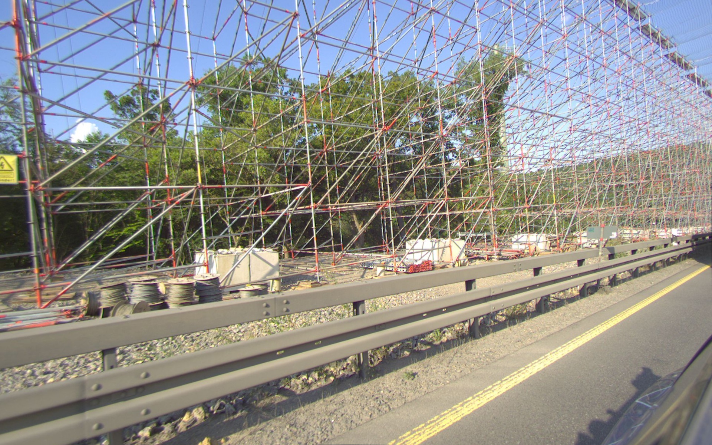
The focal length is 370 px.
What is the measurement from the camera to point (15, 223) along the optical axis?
31.7m

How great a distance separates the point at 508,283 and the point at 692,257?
1046cm

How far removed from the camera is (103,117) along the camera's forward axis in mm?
7519

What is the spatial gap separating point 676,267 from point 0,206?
39.6 meters

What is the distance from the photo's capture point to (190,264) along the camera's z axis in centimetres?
718

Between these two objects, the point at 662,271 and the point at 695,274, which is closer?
the point at 695,274

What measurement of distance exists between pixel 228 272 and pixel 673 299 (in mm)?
9007

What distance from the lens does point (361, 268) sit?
12.9m

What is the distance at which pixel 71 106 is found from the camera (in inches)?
264

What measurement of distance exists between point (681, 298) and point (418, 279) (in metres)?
5.22

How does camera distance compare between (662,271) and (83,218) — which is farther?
(83,218)

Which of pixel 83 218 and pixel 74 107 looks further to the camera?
pixel 83 218

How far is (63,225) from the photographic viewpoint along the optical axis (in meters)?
30.0

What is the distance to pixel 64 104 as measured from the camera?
6.56m

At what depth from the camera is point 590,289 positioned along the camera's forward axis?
7.39 meters

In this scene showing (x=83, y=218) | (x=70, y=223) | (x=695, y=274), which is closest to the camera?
(x=695, y=274)

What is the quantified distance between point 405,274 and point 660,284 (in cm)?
580

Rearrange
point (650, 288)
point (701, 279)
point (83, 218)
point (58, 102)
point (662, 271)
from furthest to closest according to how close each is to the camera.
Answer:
1. point (83, 218)
2. point (662, 271)
3. point (701, 279)
4. point (650, 288)
5. point (58, 102)

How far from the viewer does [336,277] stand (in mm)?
10641

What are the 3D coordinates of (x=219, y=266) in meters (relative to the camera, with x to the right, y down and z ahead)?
(-3.00, 1.04, 8.38)

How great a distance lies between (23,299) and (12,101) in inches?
163

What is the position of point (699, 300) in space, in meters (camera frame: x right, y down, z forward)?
(6.32, 1.44, 6.67)

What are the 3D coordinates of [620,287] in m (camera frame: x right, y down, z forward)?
(5.86, 1.46, 8.02)
